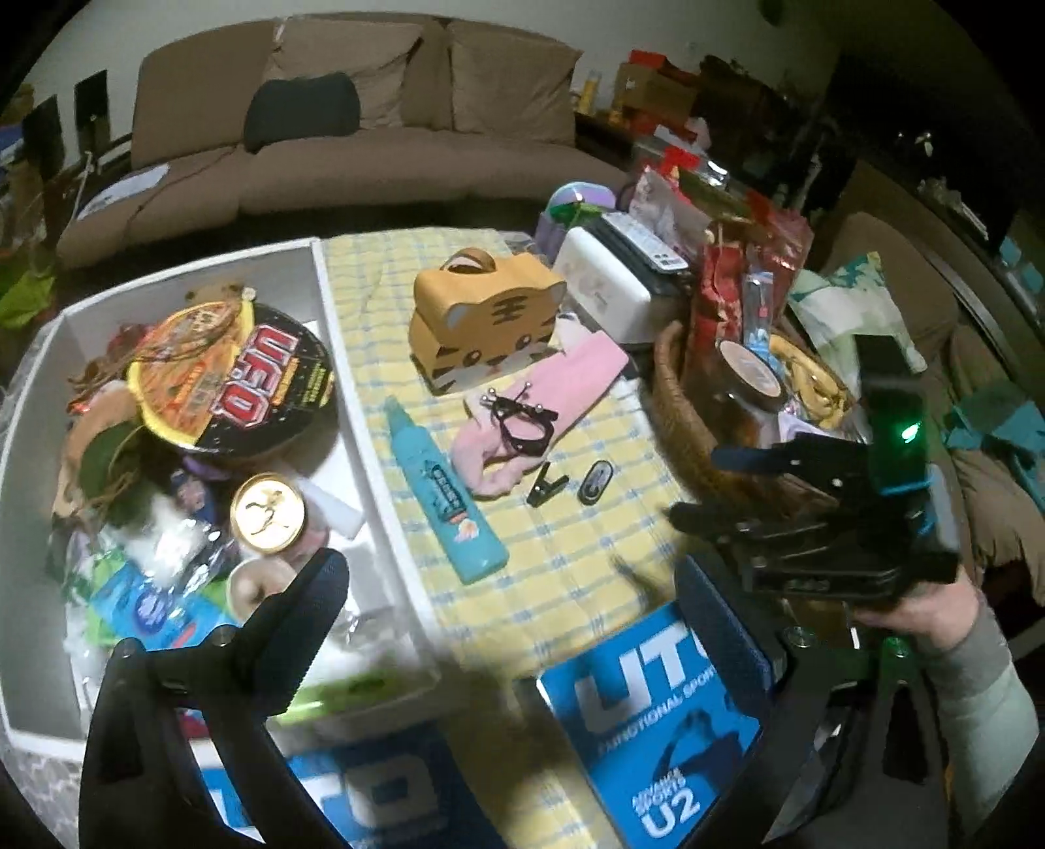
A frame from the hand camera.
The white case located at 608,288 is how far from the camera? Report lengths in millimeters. 448 millimeters
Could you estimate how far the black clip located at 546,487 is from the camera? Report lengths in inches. 12.8 inches
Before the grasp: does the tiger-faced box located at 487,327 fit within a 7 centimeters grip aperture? no
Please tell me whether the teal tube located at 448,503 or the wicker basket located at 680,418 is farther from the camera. the wicker basket
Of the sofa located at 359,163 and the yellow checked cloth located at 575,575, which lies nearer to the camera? the yellow checked cloth
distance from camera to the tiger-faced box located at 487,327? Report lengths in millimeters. 338 millimeters
